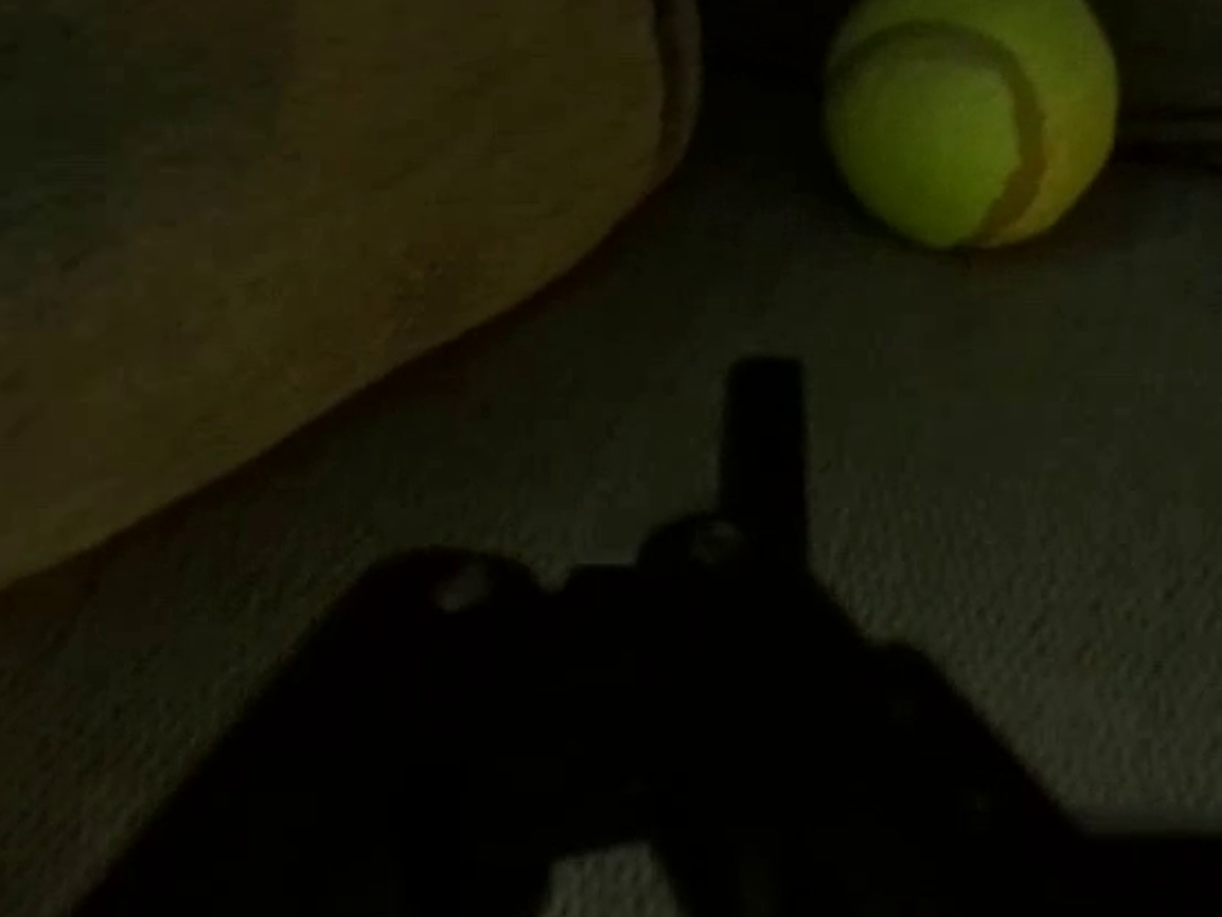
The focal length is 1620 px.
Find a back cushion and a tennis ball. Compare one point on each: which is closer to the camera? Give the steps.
Back cushion: at (58, 38), depth ~ 18.5 cm
Tennis ball: at (973, 98), depth ~ 32.9 cm
Comparison: 18.5 < 32.9
Closer to the camera: back cushion
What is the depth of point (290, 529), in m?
0.277
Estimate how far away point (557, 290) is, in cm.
33.5
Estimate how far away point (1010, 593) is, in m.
0.283
